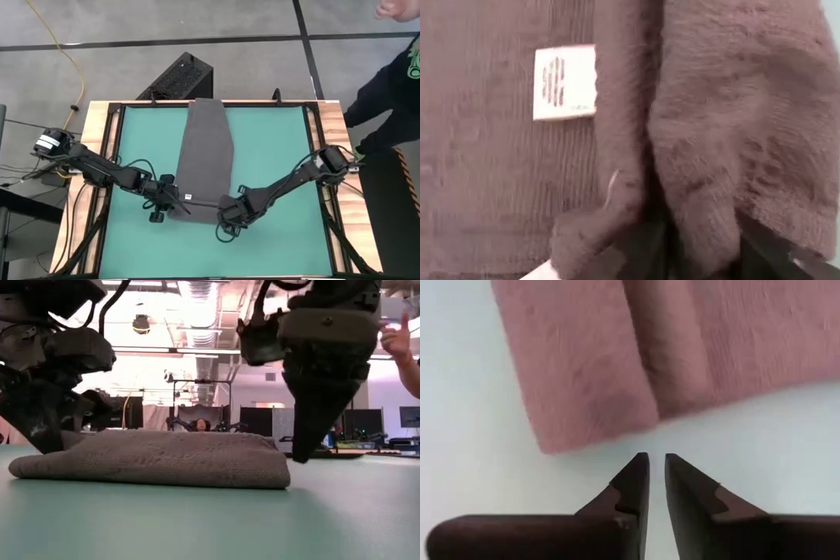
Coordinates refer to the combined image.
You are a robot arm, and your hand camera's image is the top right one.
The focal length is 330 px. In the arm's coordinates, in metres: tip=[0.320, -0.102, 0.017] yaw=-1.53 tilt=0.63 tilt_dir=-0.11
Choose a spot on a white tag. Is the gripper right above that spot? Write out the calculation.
White tag: pixel (564, 79)
Going straight down, the gripper lands at: (692, 221)
Gap right in the image ≈ -0.044 m
Gap up in the image ≈ 0.047 m
Image right, in the arm's axes = (cos(yaw), sin(yaw)) = (cos(-1.53), sin(-1.53)) = (0.041, -0.999)
Image up, in the arm's axes = (-sin(yaw), cos(yaw)) = (0.999, 0.041)
Move = gap right * image right + gap up * image up = -0.044 * (0.041, -0.999) + 0.047 * (0.999, 0.041) = (0.045, 0.046) m
New position = tip + move = (0.320, -0.102) + (0.045, 0.046) = (0.365, -0.056) m
Distance to move = sqrt(0.045^2 + 0.046^2) = 0.064 m
Lined up (within 0.02 m)? 0.064 >= 0.02, so no
